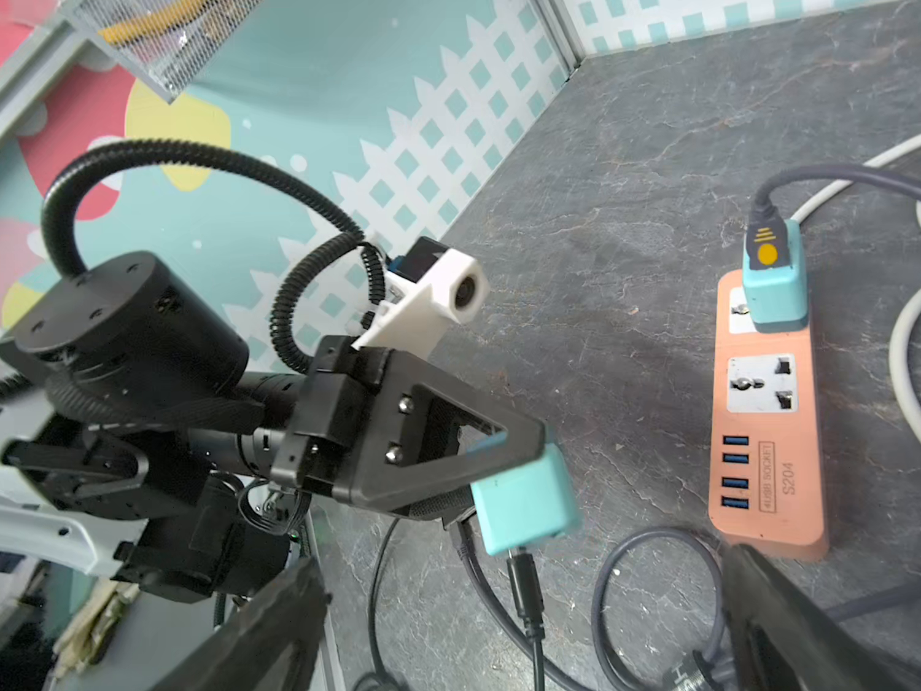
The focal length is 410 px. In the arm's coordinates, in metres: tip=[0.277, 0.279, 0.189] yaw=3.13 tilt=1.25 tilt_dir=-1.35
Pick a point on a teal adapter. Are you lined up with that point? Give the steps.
Teal adapter: at (772, 263)
Going straight down, the gripper lands at: (710, 670)
Gap right in the picture ~ 0.091 m
Gap up in the picture ~ 0.145 m
Picture right, in the arm's axes = (cos(yaw), sin(yaw)) = (cos(3.13), sin(3.13)) = (-1.000, 0.012)
Picture up, in the arm's axes = (-sin(yaw), cos(yaw)) = (-0.012, -1.000)
Move = gap right * picture right + gap up * picture up = 0.091 * (-1.000, 0.012) + 0.145 * (-0.012, -1.000) = (-0.093, -0.144) m
Target = tip + move = (0.277, 0.279) + (-0.093, -0.144) = (0.184, 0.135) m
Length of the move = sqrt((-0.093)**2 + (-0.144)**2) = 0.171 m
Lined up (within 0.02 m)? 0.171 >= 0.02, so no
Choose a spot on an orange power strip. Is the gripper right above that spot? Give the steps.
Orange power strip: at (764, 454)
Going straight down, the gripper lands at: (710, 670)
Gap right in the picture ~ 0.055 m
Gap up in the picture ~ 0.081 m
Picture right, in the arm's axes = (cos(yaw), sin(yaw)) = (cos(3.13), sin(3.13)) = (-1.000, 0.012)
Picture up, in the arm's axes = (-sin(yaw), cos(yaw)) = (-0.012, -1.000)
Move = gap right * picture right + gap up * picture up = 0.055 * (-1.000, 0.012) + 0.081 * (-0.012, -1.000) = (-0.056, -0.080) m
Target = tip + move = (0.277, 0.279) + (-0.056, -0.080) = (0.221, 0.199) m
Length of the move = sqrt((-0.056)**2 + (-0.080)**2) = 0.098 m
Lined up (within 0.02 m)? 0.098 >= 0.02, so no
